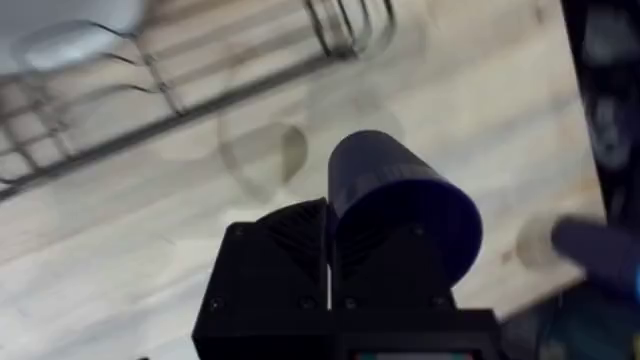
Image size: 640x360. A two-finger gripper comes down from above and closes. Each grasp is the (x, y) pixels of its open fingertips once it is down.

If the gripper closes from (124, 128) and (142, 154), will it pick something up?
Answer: Yes

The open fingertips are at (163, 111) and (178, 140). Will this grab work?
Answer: Yes

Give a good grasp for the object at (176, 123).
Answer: [[144, 120], [158, 146]]

